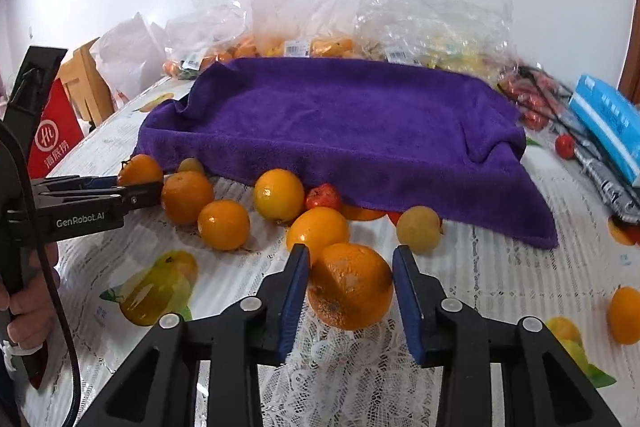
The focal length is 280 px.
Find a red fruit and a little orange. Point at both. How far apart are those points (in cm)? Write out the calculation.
Red fruit: pixel (324, 196), depth ≈ 17.0 cm
Little orange: pixel (188, 191), depth ≈ 16.3 cm
Offset in the image plane ≈ 9.3 cm
Depth offset = 17.0 − 16.3 = 0.7 cm
Total distance = √(offset in the image plane² + depth offset²) = √(9.3² + 0.7²) = 9.3 cm
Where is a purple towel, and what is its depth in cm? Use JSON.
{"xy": [399, 137], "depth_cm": 24.9}
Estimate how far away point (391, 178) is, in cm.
17.4
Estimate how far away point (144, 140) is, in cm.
20.8
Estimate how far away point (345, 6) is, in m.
0.33
